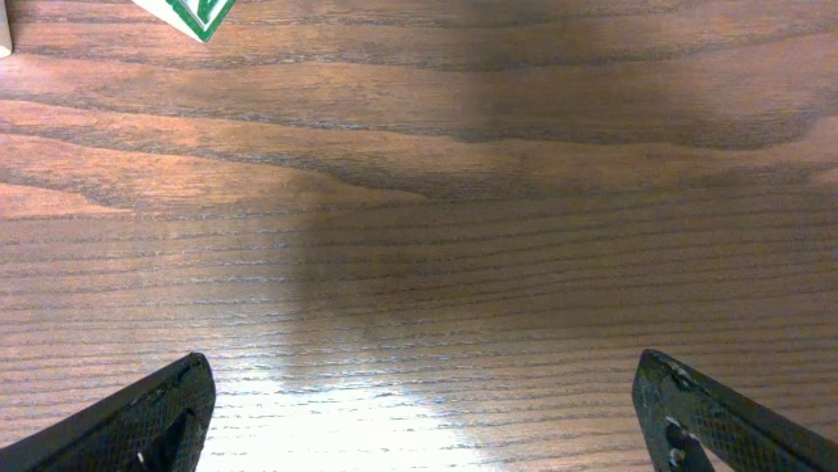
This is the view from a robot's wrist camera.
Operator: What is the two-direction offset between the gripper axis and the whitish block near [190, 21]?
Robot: Left by 3.1 in / up by 3.0 in
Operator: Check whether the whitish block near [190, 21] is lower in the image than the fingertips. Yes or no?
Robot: No
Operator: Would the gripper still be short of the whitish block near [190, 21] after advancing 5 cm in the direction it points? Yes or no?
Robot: Yes
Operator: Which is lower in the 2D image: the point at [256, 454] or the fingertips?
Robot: The point at [256, 454]
